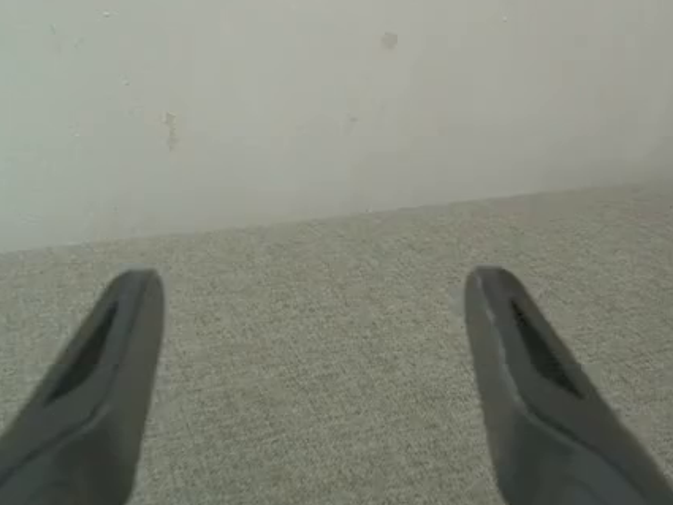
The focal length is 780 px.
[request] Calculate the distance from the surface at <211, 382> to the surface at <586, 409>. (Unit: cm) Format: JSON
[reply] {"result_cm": 17}
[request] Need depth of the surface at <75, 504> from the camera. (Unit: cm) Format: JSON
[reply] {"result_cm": 8}
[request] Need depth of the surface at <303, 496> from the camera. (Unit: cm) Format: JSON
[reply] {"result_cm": 20}
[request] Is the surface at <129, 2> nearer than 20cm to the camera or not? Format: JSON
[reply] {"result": false}
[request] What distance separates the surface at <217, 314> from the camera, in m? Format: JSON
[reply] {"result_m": 0.27}
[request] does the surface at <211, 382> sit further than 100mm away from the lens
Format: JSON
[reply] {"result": true}
